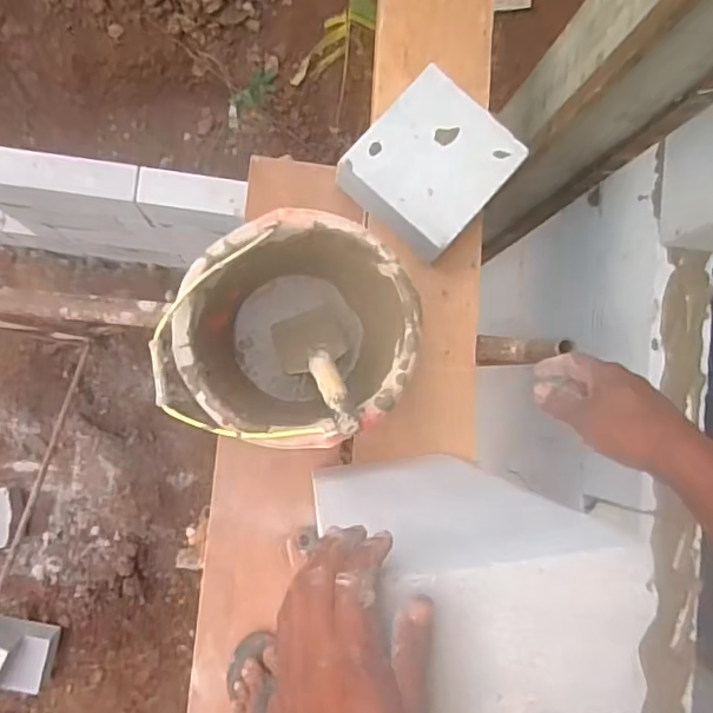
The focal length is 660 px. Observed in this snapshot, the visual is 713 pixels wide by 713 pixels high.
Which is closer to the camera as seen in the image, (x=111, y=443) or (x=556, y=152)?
(x=556, y=152)

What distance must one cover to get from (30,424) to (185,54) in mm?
1614

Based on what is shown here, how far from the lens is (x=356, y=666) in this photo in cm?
34.8

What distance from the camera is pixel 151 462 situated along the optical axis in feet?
8.692

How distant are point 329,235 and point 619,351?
2.007 ft

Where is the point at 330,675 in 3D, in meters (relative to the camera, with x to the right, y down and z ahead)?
(-0.013, 0.166, 0.346)

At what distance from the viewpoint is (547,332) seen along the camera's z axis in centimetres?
151.7

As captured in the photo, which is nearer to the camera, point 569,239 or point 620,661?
point 620,661

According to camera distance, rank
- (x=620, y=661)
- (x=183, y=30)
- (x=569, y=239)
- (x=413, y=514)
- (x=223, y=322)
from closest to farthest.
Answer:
(x=620, y=661)
(x=413, y=514)
(x=223, y=322)
(x=569, y=239)
(x=183, y=30)

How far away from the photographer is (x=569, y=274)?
1420 millimetres

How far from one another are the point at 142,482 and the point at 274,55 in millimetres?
1823

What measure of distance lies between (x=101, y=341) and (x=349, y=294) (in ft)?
6.728

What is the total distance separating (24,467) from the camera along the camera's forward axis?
2.581 metres

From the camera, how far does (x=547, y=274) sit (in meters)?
1.545

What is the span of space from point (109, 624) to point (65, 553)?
0.324m

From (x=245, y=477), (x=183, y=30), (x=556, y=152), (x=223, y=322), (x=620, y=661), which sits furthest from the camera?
(x=183, y=30)

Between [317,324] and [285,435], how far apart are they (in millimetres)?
218

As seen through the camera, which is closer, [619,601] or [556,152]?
[619,601]

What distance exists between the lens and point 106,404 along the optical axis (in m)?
2.741

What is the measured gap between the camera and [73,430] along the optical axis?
2.645 meters

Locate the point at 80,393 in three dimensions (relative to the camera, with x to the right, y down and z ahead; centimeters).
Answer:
(-112.5, 14.8, 271.1)

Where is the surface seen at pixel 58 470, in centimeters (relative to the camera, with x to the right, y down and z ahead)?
(-115.8, 44.4, 258.6)

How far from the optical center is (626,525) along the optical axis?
3.526 feet
